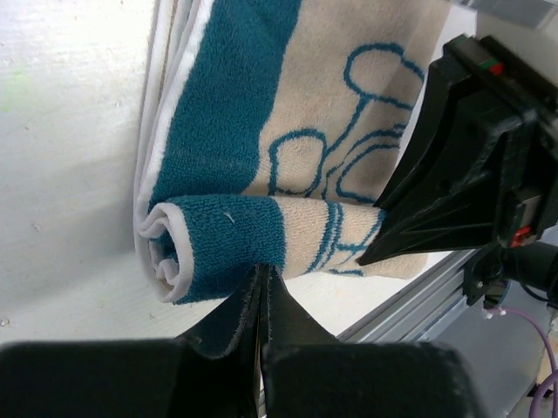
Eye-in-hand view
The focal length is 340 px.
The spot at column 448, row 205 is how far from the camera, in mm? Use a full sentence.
The spot at column 448, row 205 sits 179 mm from the camera.
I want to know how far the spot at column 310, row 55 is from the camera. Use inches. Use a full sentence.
Relative to the camera, the spot at column 310, row 55 sits at a depth of 7.1 in.
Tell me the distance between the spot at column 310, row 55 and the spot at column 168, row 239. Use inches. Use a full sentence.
Going straight from the spot at column 310, row 55 to the spot at column 168, row 239 covers 4.7 in.
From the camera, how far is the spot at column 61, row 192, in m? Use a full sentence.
The distance from the camera to the spot at column 61, row 192 is 0.153 m.
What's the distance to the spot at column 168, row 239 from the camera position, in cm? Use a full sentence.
The estimated depth of the spot at column 168, row 239 from the camera is 14.1 cm.
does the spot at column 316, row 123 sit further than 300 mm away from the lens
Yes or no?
no
